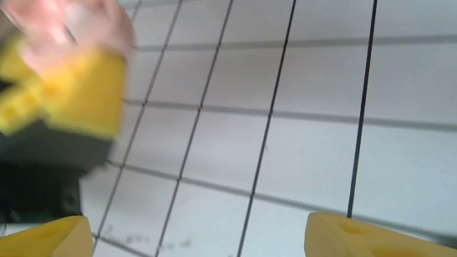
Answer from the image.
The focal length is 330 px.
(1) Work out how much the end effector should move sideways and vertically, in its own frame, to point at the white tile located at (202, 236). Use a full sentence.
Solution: Move the gripper 1.1 cm to the right and 22.5 cm down.
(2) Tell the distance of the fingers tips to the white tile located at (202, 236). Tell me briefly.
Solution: Around 30.5 cm to the white tile located at (202, 236).
